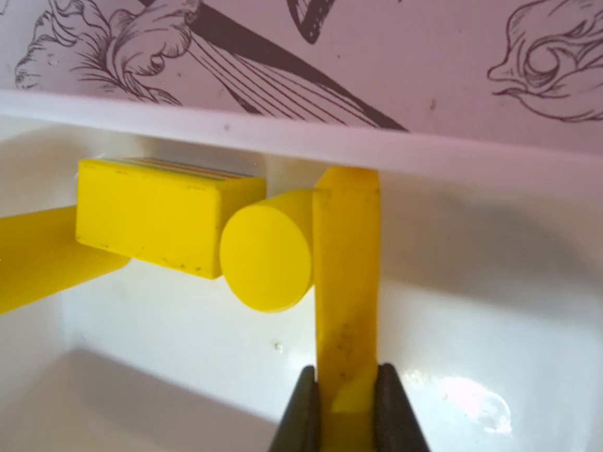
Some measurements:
**Printed on a clear overhead transparency and flipped over, which side of the flat yellow bar at <345, 269> would the brick at <158, 215> show up on, left or right?**
right

**If the brick at <158, 215> were slid left in the camera's view with the gripper held still, would the two get closer?**
no

